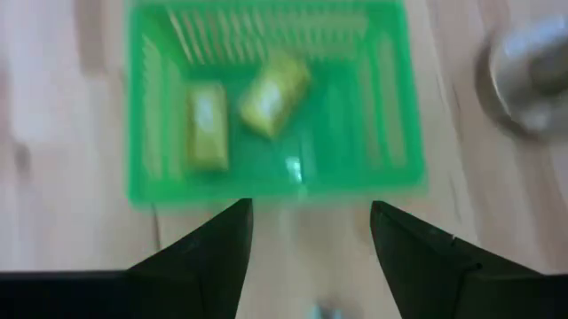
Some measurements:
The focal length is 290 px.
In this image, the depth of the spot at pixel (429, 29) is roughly 0.27 m.
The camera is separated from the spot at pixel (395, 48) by 0.19 m.
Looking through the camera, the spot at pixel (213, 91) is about 0.21 m away.
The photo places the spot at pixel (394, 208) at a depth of 0.10 m.
